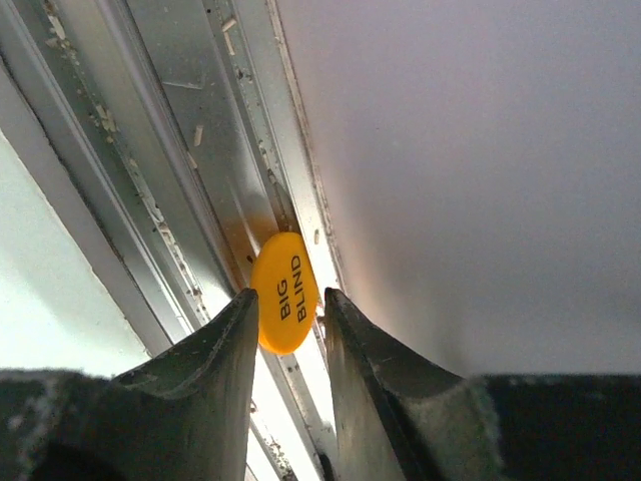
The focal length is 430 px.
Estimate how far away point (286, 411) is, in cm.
19.1
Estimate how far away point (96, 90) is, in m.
0.109
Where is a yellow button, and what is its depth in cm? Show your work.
Pixel: (282, 276)
Opposite edges: (277, 234), (293, 349)
Size in pixels = sqrt((293 - 277)**2 + (349 - 234)**2) = 116 px
Real size ~ 4.5 cm
Depth = focal length * real size / size in pixels = 430 * 4.5 / 116 = 16.7 cm
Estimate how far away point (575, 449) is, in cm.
3.0
